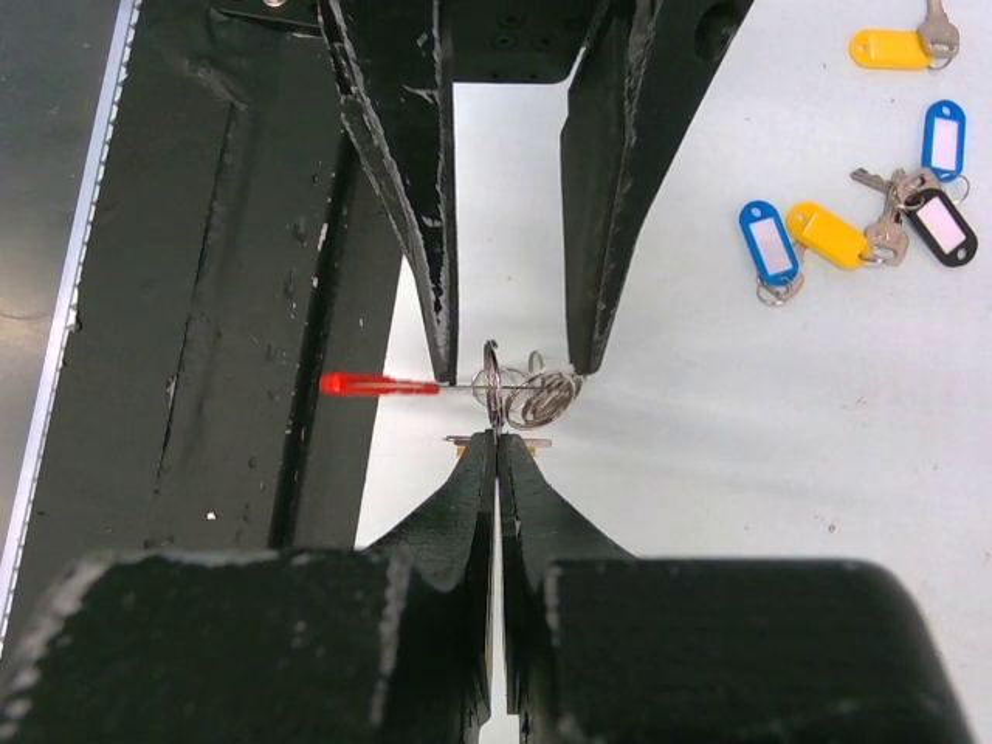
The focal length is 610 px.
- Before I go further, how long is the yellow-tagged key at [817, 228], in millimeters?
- roughly 44 millimeters
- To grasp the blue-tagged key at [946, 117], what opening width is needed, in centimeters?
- roughly 2.2 centimeters
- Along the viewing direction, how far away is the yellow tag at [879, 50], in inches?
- roughly 13.2 inches
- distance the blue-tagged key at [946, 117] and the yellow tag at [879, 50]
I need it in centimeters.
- roughly 5.3 centimeters
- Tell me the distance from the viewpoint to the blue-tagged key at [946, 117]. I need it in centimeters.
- roughly 33.6 centimeters
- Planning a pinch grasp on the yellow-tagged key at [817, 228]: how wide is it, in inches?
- roughly 0.8 inches
